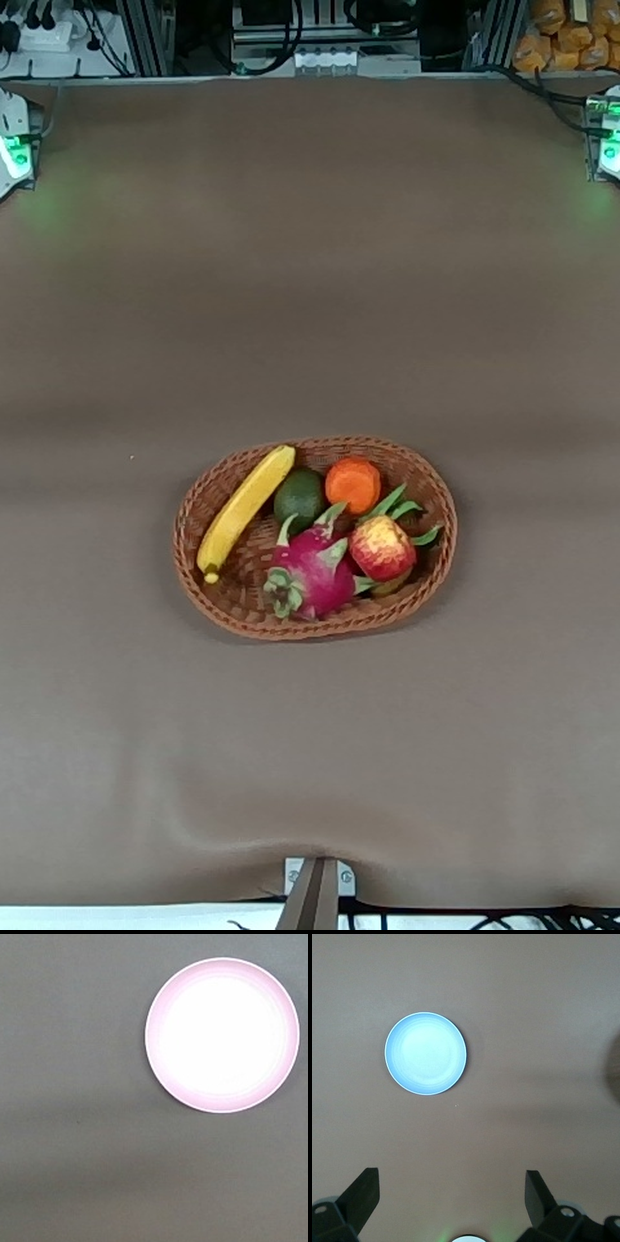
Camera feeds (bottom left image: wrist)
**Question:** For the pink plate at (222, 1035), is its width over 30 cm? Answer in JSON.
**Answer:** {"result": false}

